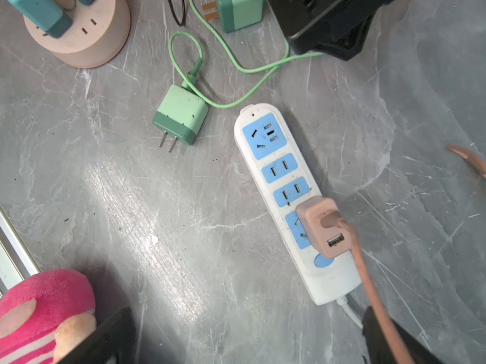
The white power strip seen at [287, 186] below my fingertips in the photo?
No.

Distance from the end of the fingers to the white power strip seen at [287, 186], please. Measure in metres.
0.144 m.

